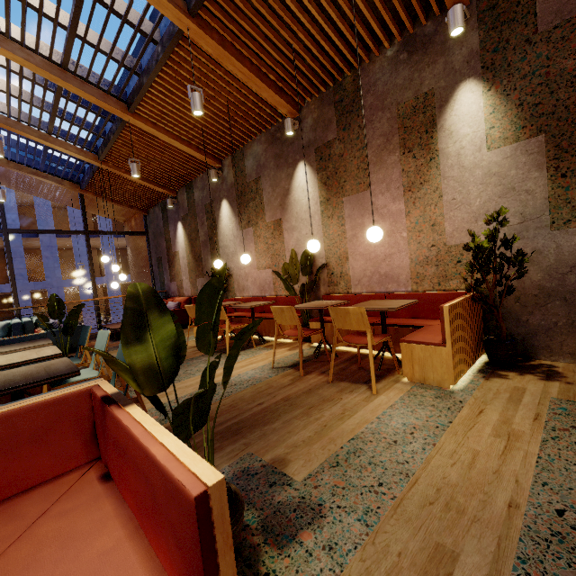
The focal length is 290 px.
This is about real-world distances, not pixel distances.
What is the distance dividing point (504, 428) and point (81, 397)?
2.66 m

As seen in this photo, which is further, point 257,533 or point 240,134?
point 240,134

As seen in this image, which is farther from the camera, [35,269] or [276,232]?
[35,269]

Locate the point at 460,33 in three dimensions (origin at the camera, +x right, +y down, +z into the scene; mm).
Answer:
(1961, -2893, 3277)

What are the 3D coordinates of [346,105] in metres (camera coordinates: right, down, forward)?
(0.92, -2.88, 4.55)

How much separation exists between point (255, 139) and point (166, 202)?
488 cm

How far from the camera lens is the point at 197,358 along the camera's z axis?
486 cm

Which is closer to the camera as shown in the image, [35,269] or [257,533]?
[257,533]

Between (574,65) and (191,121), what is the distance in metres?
5.89

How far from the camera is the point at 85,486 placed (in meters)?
1.24

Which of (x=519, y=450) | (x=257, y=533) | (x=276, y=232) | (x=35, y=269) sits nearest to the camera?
(x=257, y=533)

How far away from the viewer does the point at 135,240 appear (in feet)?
40.6

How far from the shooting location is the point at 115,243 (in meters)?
28.8

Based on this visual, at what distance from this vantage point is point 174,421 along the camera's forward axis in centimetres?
106

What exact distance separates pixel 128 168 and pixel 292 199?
5.40 meters

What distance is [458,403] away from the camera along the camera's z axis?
246cm

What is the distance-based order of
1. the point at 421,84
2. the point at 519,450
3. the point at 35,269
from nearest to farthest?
1. the point at 519,450
2. the point at 421,84
3. the point at 35,269

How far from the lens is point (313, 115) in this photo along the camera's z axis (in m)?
5.01

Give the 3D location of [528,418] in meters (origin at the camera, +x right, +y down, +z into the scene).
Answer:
(1.78, 0.97, 2.13)

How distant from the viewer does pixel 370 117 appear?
14.1 feet

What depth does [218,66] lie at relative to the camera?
4.61m

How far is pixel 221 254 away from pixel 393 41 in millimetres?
5465

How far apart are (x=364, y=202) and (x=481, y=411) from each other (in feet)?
10.6
